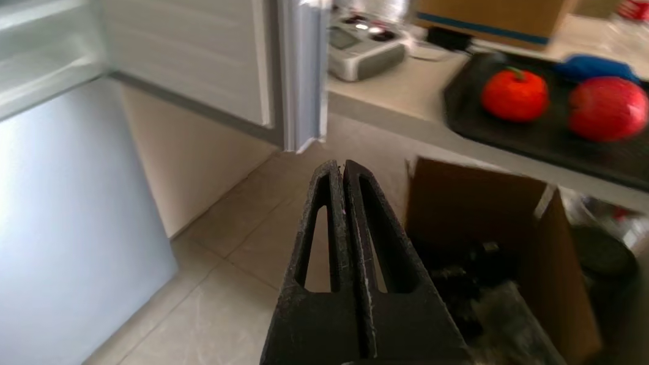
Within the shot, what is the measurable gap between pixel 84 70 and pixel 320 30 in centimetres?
43.4

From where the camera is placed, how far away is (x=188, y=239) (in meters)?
1.48

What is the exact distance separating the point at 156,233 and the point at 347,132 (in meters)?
1.13

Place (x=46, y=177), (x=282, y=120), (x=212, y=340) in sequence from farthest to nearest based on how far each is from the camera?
(x=212, y=340)
(x=46, y=177)
(x=282, y=120)

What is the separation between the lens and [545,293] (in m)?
1.09

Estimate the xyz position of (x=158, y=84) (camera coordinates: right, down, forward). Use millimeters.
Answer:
(-282, -167, 659)

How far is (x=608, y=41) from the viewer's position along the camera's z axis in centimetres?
78.0

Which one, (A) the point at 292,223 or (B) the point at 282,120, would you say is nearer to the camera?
(B) the point at 282,120

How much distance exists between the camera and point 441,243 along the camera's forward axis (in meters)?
1.41

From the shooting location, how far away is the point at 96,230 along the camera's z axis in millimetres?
982

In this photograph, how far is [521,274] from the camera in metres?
1.28

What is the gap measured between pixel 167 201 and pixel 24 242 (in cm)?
47.9

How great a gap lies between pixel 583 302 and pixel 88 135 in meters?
1.18

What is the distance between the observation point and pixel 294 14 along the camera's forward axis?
460mm

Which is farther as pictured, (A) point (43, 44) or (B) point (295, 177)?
(B) point (295, 177)

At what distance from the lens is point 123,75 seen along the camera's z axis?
695 millimetres

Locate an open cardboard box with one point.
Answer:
(502, 251)

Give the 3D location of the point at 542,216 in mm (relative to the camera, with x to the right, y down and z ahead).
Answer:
(659, 102, 1220)
